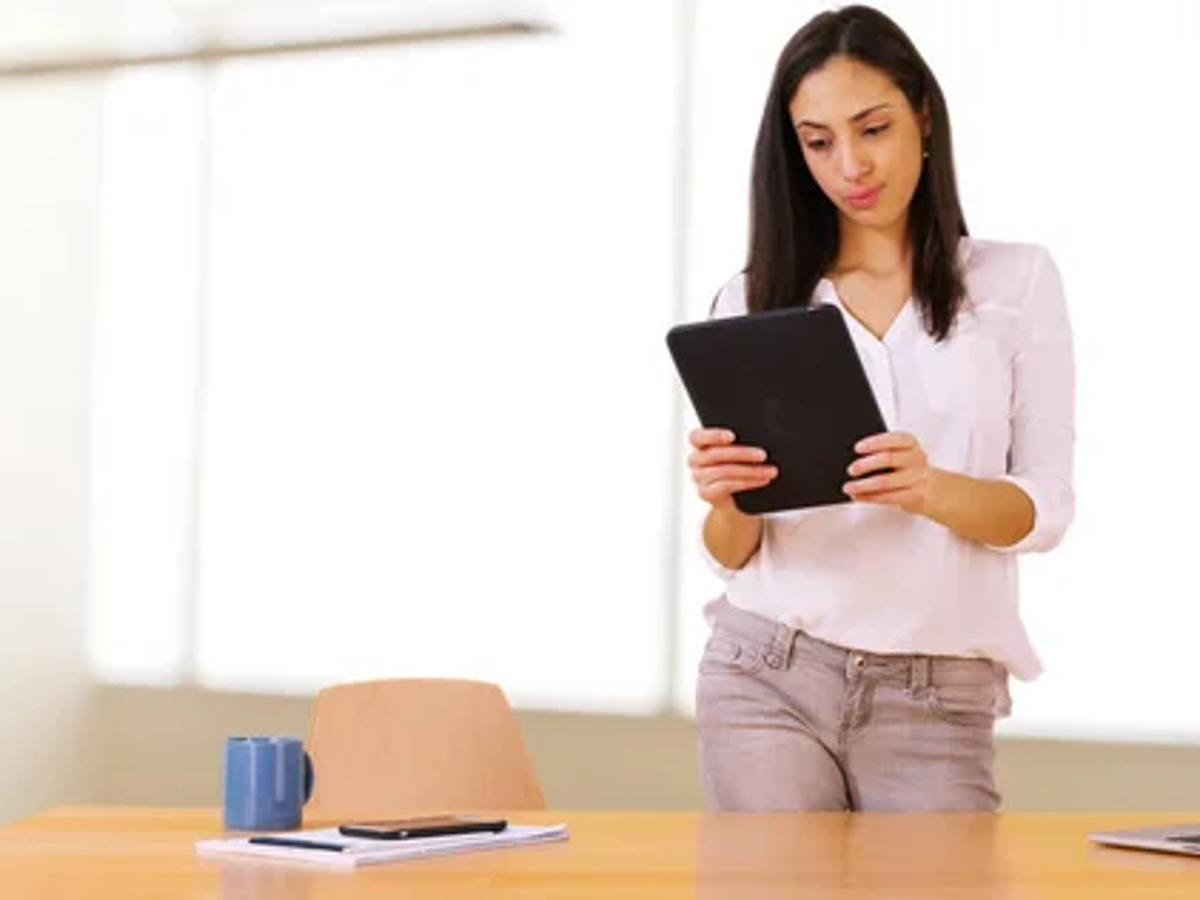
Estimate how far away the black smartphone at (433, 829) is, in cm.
209.4
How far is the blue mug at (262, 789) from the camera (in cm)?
218.2
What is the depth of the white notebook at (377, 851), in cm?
200.2
